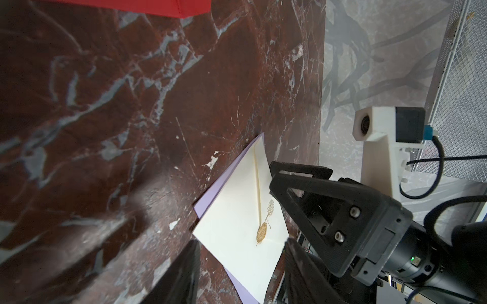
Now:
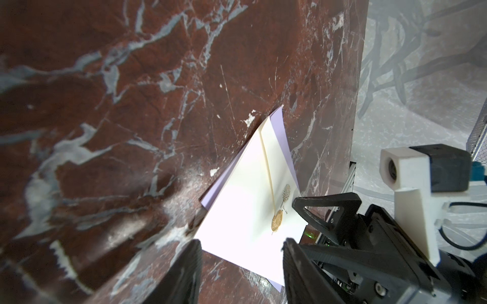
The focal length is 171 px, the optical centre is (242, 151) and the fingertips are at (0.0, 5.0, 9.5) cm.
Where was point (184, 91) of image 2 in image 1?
[133, 153]
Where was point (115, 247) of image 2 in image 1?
out of view
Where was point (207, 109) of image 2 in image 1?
[162, 163]
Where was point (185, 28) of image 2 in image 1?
[131, 89]
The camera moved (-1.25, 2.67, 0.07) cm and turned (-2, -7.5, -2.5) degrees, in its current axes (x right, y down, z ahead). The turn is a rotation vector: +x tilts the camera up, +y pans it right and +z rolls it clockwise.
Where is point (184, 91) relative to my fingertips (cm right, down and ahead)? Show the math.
Match in image 1: (133, 153)
Lens distortion: small
Corrected for the turn = (133, 153) rotated by (2, 7.5, 2.5) degrees = (162, 143)
Parallax in y = 143 - 91 = 52 px
Pixels from centre = 143 - 151 = -8 px
Depth = (focal length × move down - pixels from centre × move ahead) / parallax = (171 × 2.67 - (-8) × 0.07) / 52 = (456.57 - (-0.56)) / 52 = 457.13 / 52 = 8.8 cm
Right of the camera ≈ -3.0 cm
Down from the camera ≈ -2.9 cm
From the fingertips = (right, down, depth) - fingertips = (-3.0, -2.9, 8.8) - (0.0, 5.0, 9.5) = (-3.0, -7.9, -0.7) cm
If I closed now, would that point be between the fingertips? no
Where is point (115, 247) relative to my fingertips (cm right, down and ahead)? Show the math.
Match in image 1: out of view, so can't triangulate
Depth ≈ 8.4 cm
Right of the camera ≈ -6.2 cm
Down from the camera ≈ 4.4 cm
From the fingertips = (right, down, depth) - fingertips = (-6.2, 4.4, 8.4) - (0.0, 5.0, 9.5) = (-6.2, -0.6, -1.1) cm
If I closed now, would that point be between the fingertips? no
